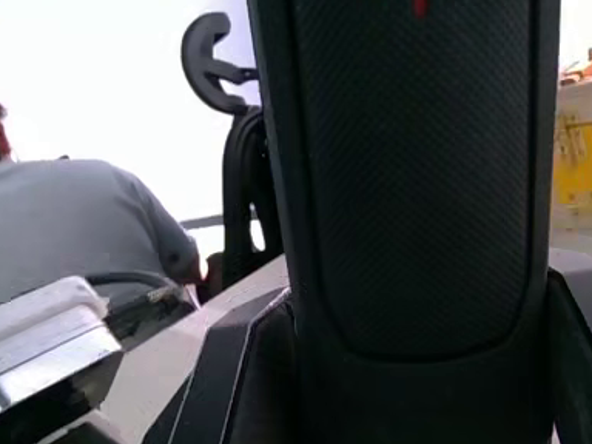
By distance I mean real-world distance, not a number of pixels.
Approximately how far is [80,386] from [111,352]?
0.013 m

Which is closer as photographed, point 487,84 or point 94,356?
point 487,84

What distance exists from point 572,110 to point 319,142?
1.560 ft

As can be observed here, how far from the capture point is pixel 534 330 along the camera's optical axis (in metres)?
0.073

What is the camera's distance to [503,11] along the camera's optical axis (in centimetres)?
6.1

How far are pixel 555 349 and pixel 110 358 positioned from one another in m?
0.133

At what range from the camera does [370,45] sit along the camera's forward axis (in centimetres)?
6.2

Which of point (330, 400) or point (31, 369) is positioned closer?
point (330, 400)

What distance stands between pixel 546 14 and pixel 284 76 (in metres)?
0.028

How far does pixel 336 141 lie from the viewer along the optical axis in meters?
0.065

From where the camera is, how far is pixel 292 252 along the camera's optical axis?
0.074m

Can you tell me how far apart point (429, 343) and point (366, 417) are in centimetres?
1.4

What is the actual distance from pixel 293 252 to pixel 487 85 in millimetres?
29

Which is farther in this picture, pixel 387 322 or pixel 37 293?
pixel 37 293

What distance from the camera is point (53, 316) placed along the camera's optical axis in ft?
0.552

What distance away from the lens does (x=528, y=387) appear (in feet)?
0.247

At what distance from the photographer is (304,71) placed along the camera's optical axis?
0.065 meters

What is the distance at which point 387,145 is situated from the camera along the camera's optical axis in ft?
0.210

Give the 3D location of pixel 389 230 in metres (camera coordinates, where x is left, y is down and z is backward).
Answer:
(-0.010, 0.001, -0.067)

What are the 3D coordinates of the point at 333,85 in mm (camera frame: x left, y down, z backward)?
(-4, -14, -64)

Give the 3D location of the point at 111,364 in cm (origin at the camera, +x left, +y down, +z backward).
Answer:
(5.3, 4.1, -17.7)
